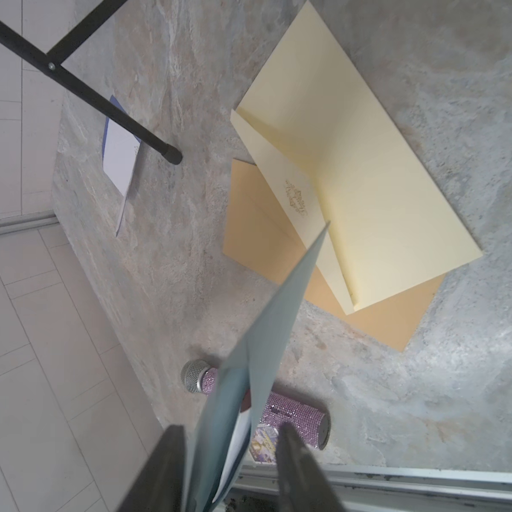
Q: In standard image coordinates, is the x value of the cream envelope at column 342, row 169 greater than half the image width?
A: yes
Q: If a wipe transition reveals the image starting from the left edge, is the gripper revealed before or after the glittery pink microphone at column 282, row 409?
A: before
